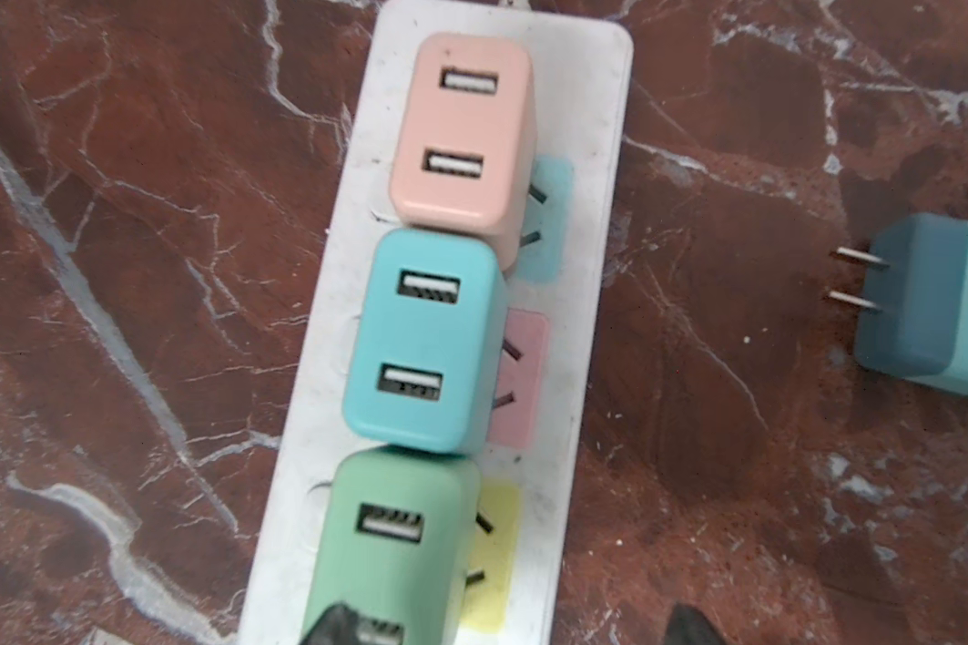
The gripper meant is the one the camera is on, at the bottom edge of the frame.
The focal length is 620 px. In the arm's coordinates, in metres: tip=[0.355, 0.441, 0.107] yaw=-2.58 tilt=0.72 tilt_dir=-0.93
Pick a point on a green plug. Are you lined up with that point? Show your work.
Green plug: at (395, 538)
Going straight down, the gripper lands at: (525, 564)
Error right in the image ≈ -0.023 m
Error up in the image ≈ 0.011 m
Image right, in the arm's axes = (cos(yaw), sin(yaw)) = (cos(-2.58), sin(-2.58)) = (-0.846, -0.533)
Image up, in the arm's axes = (-sin(yaw), cos(yaw)) = (0.533, -0.846)
Move = error right × image right + error up × image up = -0.023 × (-0.846, -0.533) + 0.011 × (0.533, -0.846) = (0.025, 0.003) m
Target = tip + move = (0.355, 0.441) + (0.025, 0.003) = (0.380, 0.444) m
Distance to move = √(0.025² + 0.003²) = 0.025 m
Lined up (within 0.02 m)? 0.025 ≥ 0.02, so no
